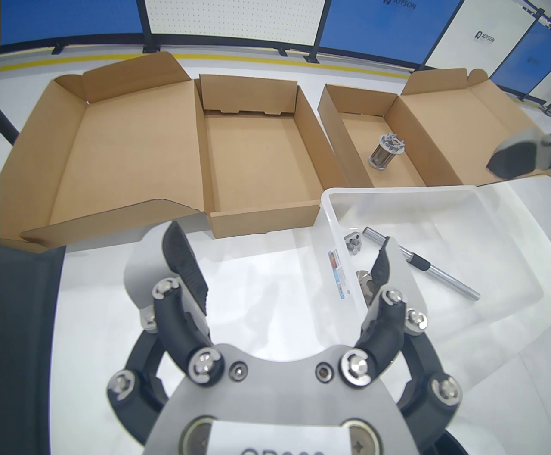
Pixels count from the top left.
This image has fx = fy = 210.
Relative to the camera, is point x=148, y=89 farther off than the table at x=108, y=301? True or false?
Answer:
True
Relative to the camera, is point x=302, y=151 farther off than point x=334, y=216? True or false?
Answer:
True
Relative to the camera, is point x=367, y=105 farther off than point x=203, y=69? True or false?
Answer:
False
